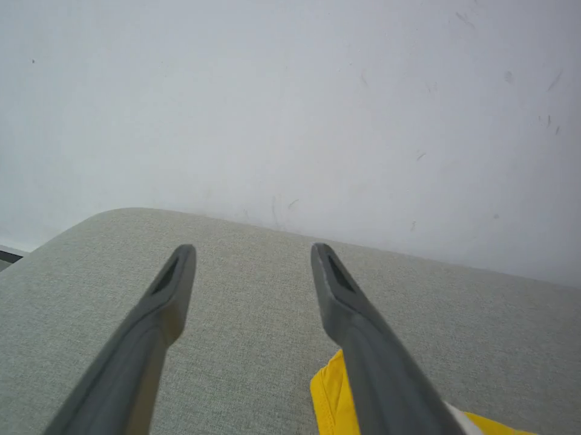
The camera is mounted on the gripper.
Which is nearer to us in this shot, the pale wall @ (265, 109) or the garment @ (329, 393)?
It looks like the garment is nearer.

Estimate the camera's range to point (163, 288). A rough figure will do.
Depth: 0.08 metres.

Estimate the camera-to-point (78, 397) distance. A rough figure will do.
Approximately 0.05 metres.

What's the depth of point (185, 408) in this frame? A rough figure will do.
The camera is 0.21 metres from point (185, 408).

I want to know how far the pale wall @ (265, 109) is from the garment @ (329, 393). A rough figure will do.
That's roughly 0.45 metres.

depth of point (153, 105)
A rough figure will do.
0.55 metres, roughly.

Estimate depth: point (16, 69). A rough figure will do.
Somewhere near 0.56 metres.

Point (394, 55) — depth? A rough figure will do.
About 0.46 metres.

